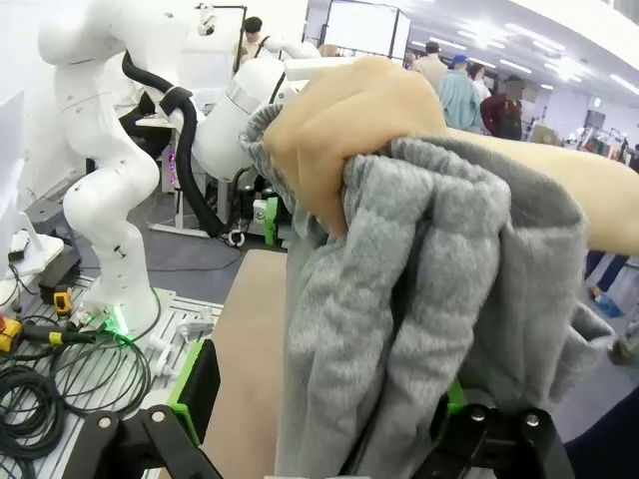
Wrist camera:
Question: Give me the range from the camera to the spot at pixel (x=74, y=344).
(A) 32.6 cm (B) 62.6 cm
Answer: B

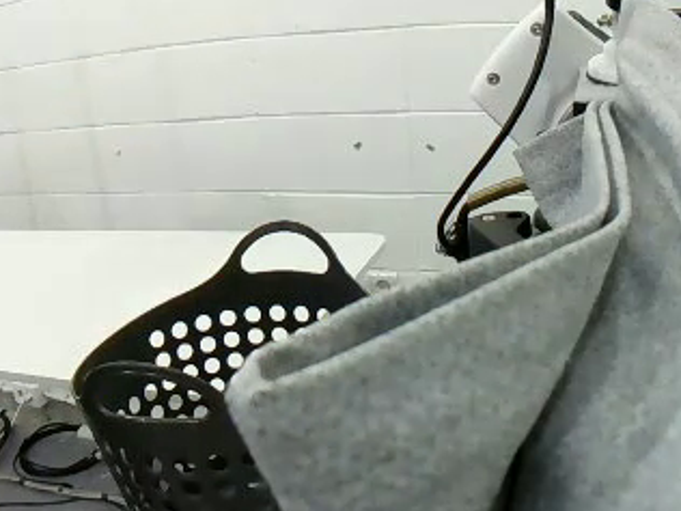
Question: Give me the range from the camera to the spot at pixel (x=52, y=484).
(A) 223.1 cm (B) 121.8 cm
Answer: A

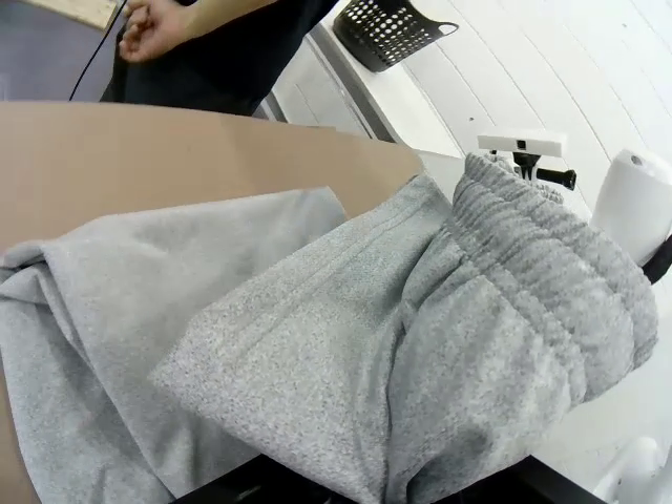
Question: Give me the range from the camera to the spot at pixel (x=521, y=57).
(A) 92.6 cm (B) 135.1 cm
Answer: B

